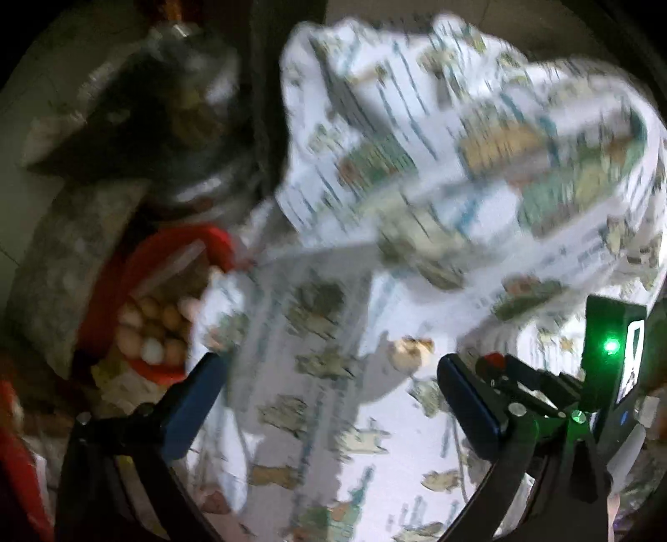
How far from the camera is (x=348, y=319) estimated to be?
0.19m

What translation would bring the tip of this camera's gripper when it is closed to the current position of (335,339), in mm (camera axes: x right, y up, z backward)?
(3, -11, -67)

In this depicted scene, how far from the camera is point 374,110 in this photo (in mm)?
187

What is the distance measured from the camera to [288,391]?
7.64 inches

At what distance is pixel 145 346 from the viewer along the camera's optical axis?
0.27m

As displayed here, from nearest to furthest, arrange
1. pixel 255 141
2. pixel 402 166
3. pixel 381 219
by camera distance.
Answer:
pixel 381 219
pixel 402 166
pixel 255 141

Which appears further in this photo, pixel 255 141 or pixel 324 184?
pixel 255 141

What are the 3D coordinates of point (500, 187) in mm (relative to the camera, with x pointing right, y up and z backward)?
(61, 34, -73)

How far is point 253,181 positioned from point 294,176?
0.16 m

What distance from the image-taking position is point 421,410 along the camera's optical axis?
0.20m

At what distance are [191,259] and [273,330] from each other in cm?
16.2

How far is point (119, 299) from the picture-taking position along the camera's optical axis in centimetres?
26.6

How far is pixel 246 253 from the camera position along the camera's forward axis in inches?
13.25

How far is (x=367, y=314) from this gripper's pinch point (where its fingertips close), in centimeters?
6.4

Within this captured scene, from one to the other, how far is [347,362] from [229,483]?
6.03 inches

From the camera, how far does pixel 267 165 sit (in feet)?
1.19

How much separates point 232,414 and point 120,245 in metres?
0.28

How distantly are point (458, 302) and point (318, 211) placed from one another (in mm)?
142

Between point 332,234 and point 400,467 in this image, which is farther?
point 400,467

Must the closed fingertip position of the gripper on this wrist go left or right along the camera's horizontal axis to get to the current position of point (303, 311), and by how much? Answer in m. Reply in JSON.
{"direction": "left", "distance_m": 0.021}

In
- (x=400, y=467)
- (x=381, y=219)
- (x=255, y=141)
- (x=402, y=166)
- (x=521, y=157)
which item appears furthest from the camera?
(x=255, y=141)

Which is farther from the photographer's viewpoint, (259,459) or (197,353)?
(197,353)

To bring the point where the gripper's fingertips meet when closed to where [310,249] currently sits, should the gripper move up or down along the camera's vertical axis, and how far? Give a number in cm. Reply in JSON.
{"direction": "up", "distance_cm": 5.1}

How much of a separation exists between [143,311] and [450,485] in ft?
1.46

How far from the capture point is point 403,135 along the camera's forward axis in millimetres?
151

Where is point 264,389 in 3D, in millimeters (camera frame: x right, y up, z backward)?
(-53, -86, -186)

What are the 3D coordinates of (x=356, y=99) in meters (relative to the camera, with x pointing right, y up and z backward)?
(0.023, 0.165, -0.190)
